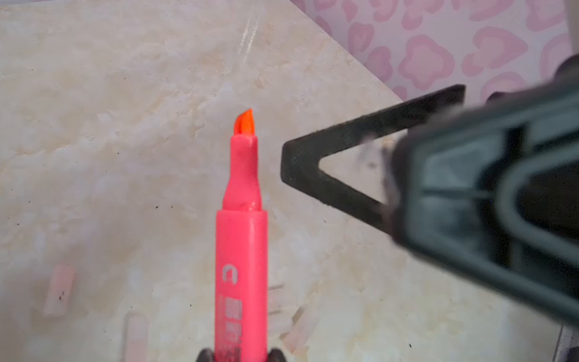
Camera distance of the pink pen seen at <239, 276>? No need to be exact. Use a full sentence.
From the lens, the pink pen seen at <239, 276> is about 0.08 m away.
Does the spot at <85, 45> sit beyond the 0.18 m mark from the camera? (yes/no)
Yes
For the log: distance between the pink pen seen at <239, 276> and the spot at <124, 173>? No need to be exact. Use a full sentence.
Between the pink pen seen at <239, 276> and the spot at <124, 173>, the distance is 0.27 m.
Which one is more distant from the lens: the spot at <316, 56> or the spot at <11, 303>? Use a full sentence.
In this photo, of the spot at <316, 56> and the spot at <11, 303>, the more distant one is the spot at <316, 56>.
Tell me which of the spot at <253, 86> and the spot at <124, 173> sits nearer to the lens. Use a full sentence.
Comparing the spot at <253, 86> with the spot at <124, 173>, the nearer to the camera is the spot at <124, 173>.
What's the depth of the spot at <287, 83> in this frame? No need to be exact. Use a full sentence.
In camera coordinates, the spot at <287, 83> has a depth of 0.50 m.
